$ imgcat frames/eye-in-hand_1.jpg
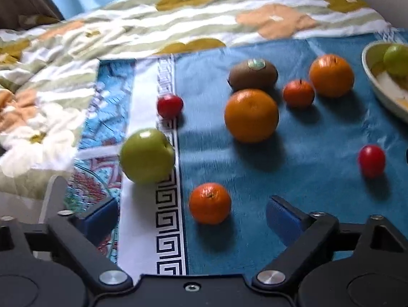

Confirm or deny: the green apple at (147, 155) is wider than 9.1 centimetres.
no
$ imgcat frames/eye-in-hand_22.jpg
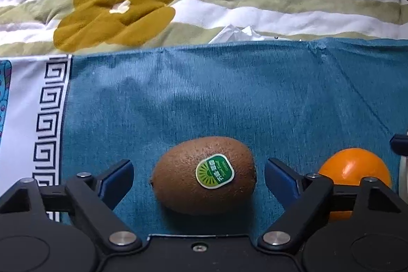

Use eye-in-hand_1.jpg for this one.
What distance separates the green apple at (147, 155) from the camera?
25 centimetres
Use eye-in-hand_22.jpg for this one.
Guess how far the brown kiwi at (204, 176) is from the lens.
15 centimetres
